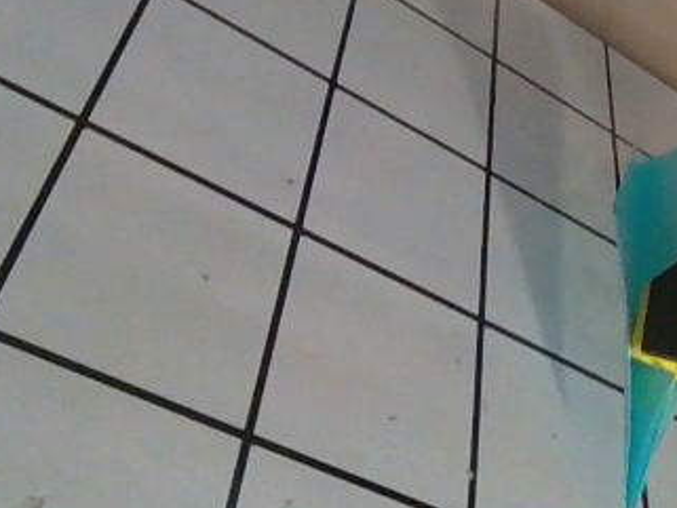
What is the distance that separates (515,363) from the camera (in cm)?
39.0

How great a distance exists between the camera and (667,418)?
0.383 metres

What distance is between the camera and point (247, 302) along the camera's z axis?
32.9cm

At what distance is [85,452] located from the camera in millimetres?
266

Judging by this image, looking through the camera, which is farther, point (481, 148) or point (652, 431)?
point (481, 148)

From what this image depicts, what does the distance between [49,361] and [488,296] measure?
21.2 cm

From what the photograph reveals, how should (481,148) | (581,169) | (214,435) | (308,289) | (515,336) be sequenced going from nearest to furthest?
(214,435)
(308,289)
(515,336)
(481,148)
(581,169)

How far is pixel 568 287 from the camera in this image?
0.441 meters

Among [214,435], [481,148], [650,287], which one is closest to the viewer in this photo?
[214,435]

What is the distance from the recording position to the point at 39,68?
333 mm

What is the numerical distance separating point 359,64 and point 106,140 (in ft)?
0.533

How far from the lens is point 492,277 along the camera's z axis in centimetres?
41.3

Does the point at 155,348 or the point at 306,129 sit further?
the point at 306,129

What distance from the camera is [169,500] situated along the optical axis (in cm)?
27.3

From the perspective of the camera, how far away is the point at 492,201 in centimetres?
44.4

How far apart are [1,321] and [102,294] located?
0.037 metres

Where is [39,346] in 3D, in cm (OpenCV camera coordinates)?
(-9.9, 3.1, 27.6)

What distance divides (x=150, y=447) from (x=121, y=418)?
0.014m

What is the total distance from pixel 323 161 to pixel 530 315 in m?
0.128

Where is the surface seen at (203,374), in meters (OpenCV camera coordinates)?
(-0.049, 0.043, 0.303)

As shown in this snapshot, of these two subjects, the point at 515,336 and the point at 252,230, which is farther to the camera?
the point at 515,336

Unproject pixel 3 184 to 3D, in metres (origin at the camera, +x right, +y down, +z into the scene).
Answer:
(-0.120, -0.025, 0.299)

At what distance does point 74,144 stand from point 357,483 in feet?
0.556
